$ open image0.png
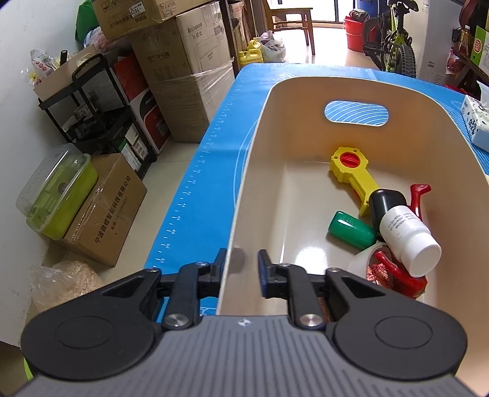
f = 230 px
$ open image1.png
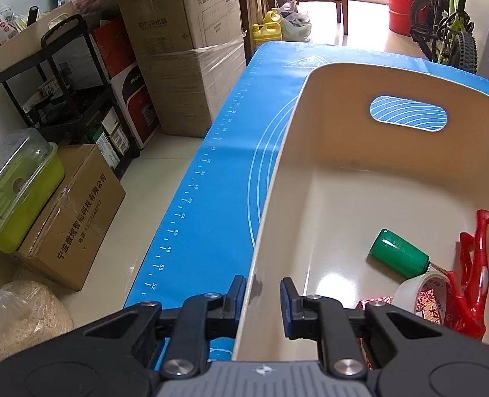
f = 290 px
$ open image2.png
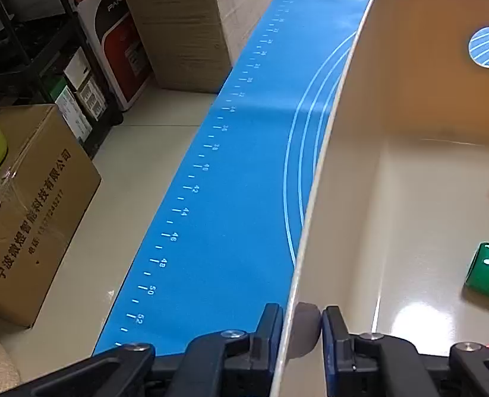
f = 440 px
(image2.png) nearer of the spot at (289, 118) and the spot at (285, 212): The spot at (285, 212).
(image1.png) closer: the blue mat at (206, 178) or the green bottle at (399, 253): The green bottle.
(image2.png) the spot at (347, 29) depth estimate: 38.9 cm.
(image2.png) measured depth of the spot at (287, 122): 32.6 cm.
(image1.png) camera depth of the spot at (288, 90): 40.9 cm.
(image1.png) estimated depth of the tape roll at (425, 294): 16.8 cm.
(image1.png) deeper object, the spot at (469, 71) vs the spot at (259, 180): The spot at (469, 71).
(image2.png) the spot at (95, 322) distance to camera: 77.1 cm.
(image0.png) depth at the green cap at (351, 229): 20.8 cm.
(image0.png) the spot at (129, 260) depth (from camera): 76.1 cm.
